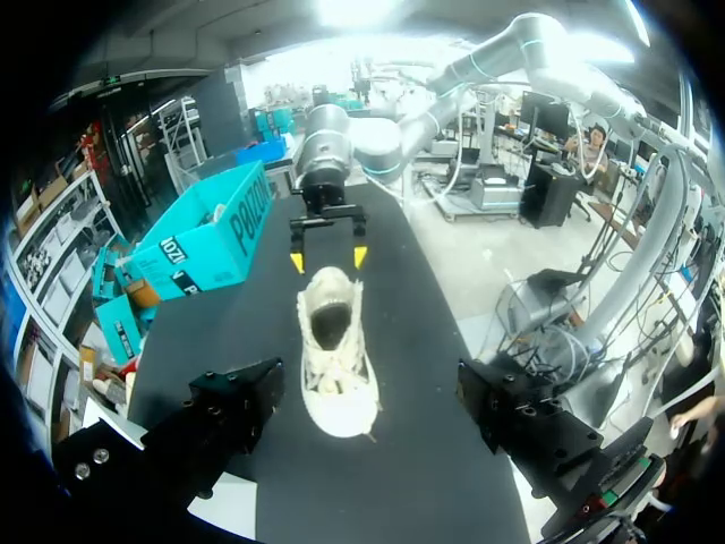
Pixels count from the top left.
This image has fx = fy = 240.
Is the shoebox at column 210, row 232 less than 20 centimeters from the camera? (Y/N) N
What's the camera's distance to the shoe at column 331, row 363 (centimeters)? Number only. 25.5
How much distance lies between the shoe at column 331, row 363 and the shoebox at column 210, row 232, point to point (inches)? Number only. 13.2
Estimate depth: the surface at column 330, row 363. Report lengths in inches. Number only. 10.0
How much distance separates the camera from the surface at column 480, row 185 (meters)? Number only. 1.692
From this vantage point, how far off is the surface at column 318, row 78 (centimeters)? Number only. 337.8
